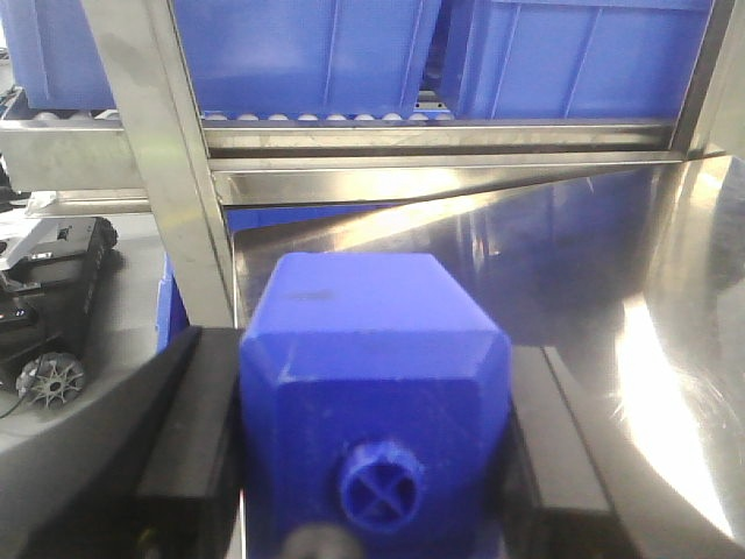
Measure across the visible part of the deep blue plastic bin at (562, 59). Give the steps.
True size ~ 28.3 cm
Opposite edges: (446, 59), (695, 59)
Apparent size = 695 - 446 = 249 px
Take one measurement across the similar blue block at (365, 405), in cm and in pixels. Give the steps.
True size ~ 4.0 cm
Opposite edges: (242, 405), (508, 405)
Apparent size = 508 - 242 = 266 px
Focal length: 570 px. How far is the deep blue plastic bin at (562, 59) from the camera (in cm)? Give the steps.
Distance = focal length * true size / apparent size = 570 * 28.3 / 249 = 64.8 cm
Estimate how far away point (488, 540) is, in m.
0.087
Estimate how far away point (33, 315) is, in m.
1.449
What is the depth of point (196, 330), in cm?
11.0
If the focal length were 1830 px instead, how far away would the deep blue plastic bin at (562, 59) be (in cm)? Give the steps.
Distance = focal length * true size / apparent size = 1830 * 28.3 / 249 = 208.0 cm
